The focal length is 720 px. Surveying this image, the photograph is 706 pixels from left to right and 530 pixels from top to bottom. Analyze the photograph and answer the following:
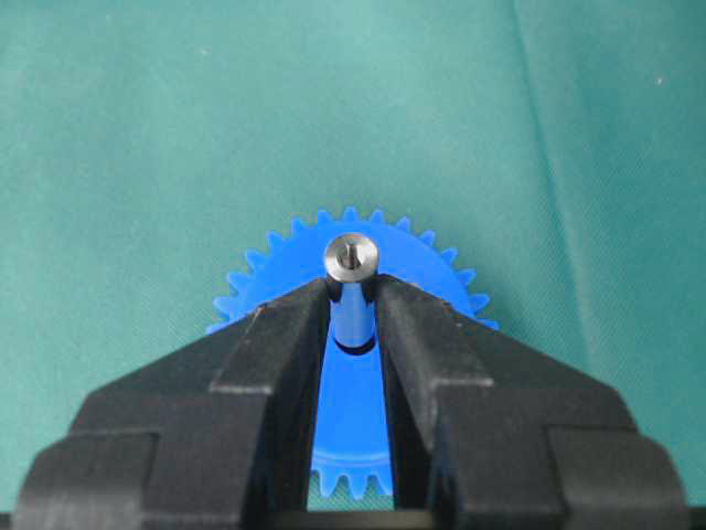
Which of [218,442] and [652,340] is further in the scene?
[652,340]

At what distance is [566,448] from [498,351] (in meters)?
0.03

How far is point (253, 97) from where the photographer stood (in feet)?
0.97

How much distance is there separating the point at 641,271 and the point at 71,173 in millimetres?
226

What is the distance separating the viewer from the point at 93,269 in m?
0.27

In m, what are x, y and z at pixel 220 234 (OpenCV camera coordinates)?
(-0.050, -0.016, 0.277)

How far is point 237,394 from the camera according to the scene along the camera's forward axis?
87mm

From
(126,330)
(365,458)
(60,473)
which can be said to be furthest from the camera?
(126,330)

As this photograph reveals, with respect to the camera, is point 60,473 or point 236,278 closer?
point 60,473

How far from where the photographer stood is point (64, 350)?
26.0 cm

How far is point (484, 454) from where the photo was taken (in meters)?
0.08

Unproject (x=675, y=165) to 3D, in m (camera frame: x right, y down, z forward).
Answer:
(0.133, -0.045, 0.292)

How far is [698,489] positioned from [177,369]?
0.707ft

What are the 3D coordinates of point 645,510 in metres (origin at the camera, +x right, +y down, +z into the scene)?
(0.029, 0.023, 0.071)

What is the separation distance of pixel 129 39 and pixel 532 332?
8.07 inches

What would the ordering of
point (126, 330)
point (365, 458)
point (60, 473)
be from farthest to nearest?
point (126, 330) > point (365, 458) > point (60, 473)

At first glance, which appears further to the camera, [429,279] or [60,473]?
[429,279]

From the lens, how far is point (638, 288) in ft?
0.90

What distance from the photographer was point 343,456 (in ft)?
0.70

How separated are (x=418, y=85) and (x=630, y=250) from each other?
0.11 meters

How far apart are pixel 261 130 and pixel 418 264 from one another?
0.10m

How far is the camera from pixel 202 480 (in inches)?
2.84

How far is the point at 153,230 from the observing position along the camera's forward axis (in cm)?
27.7
